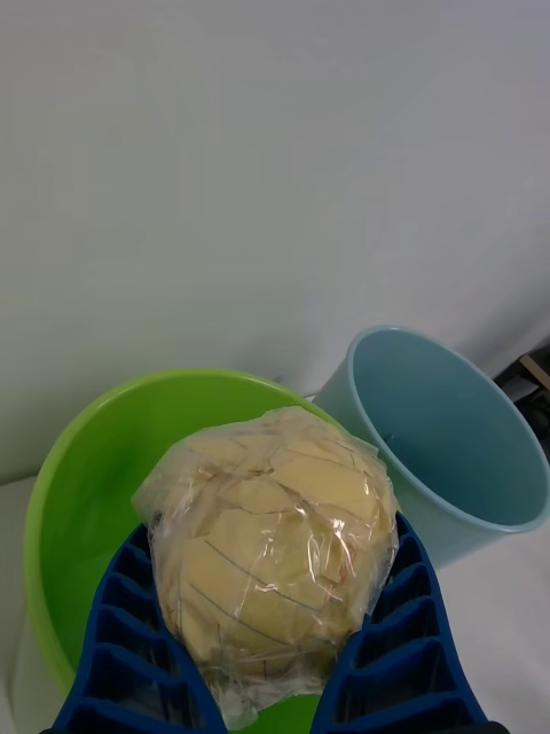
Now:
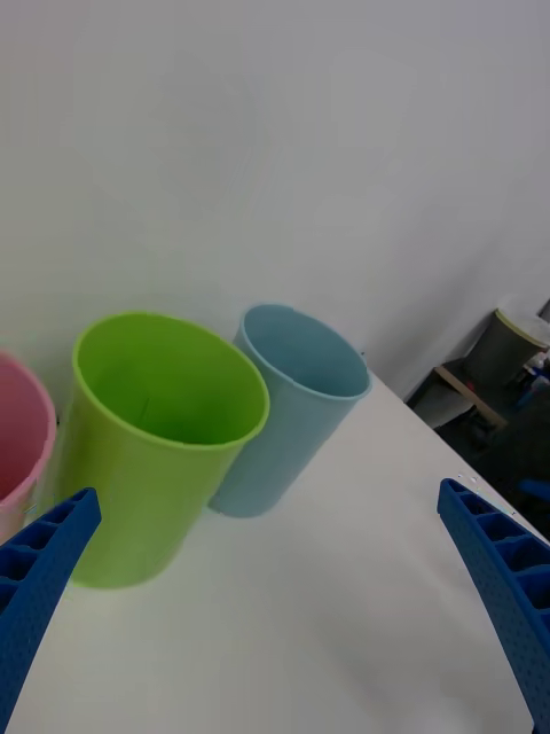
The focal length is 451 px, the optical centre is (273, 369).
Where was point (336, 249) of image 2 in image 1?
[469, 227]
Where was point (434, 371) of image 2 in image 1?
[519, 361]
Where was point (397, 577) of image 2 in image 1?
[522, 715]
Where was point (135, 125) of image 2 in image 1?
out of view
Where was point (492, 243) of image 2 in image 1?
out of view
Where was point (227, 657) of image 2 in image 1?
out of view
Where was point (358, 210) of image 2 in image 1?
[516, 170]
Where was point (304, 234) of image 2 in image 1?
[435, 206]
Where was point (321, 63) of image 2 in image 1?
out of view
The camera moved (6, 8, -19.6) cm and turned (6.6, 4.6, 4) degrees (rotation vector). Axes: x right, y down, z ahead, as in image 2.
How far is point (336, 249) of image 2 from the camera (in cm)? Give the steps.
In image 1: (469, 227)
Lens distortion: small
Corrected for the turn = (469, 227) rotated by (-6.6, -4.6, -4) degrees = (414, 274)
Shift in x = 414 - 336 = 78 px
Pixels from centre = 414 - 273 = 141 px
Depth = (focal length · move right - pixels from centre · move ahead) / shift = (451 · 6 - 141 · (-19.6)) / 78 = (2706 - (-2763.6)) / 78 = 5469.6 / 78 = 70.1 cm
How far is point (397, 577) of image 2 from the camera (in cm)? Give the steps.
In image 1: (522, 715)
Lens distortion: small
Corrected for the turn = (522, 715) rotated by (-6.6, -4.6, -4) degrees = (524, 768)
Shift in y = 768 - 577 = 191 px
Pixels from centre = 768 - 369 = 399 px
Depth = (focal length · move down - pixels from centre · move ahead) / shift = (451 · 8 - 399 · (-19.6)) / 191 = (3608 - (-7820.4)) / 191 = 11428.4 / 191 = 59.8 cm
